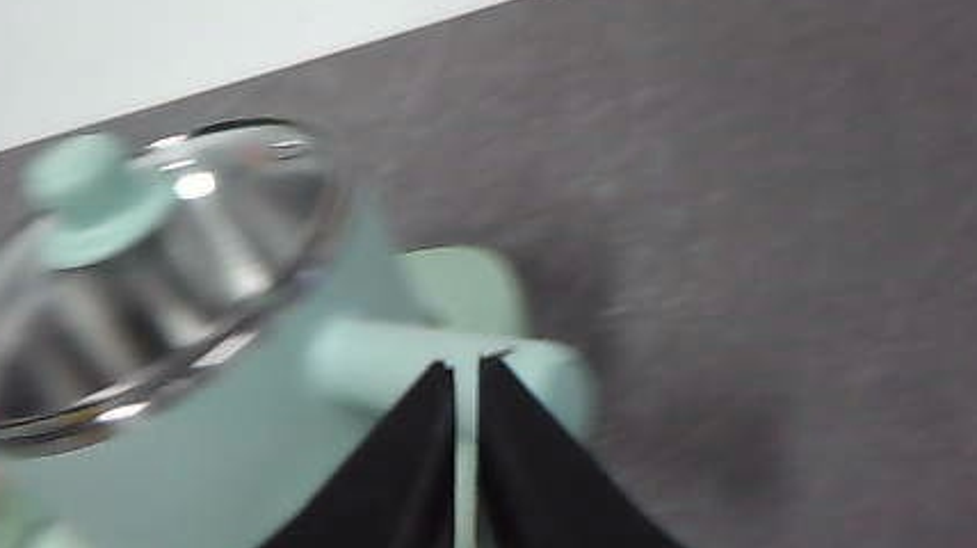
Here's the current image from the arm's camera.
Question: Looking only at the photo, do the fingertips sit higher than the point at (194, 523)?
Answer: Yes

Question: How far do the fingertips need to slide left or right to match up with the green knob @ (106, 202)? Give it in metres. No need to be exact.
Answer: 0.11 m to the left

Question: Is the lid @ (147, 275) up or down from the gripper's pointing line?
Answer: Down

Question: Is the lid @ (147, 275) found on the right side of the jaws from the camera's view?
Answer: No

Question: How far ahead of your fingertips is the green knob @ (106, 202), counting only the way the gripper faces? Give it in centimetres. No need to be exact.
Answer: 20 cm

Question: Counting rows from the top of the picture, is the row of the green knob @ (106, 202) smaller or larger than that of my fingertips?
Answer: Smaller

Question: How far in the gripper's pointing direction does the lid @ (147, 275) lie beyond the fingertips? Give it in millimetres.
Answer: 194 mm

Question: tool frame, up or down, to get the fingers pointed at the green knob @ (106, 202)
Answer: Down

